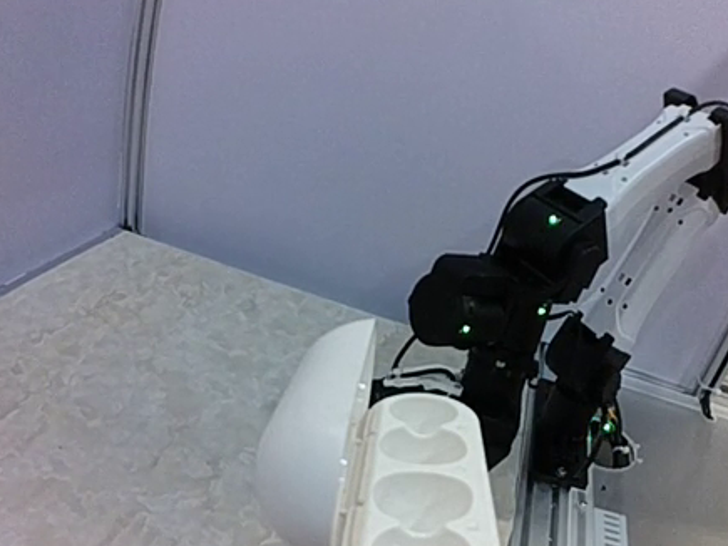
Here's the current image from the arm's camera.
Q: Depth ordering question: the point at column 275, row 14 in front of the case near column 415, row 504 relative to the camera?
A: No
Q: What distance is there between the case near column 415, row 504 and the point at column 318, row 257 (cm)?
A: 83.6 cm
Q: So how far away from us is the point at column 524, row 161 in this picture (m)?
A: 0.757 m
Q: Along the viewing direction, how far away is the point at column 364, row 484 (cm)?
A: 8.5 cm
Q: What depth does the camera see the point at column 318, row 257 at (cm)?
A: 91.0 cm
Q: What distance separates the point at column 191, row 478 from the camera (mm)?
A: 497 mm
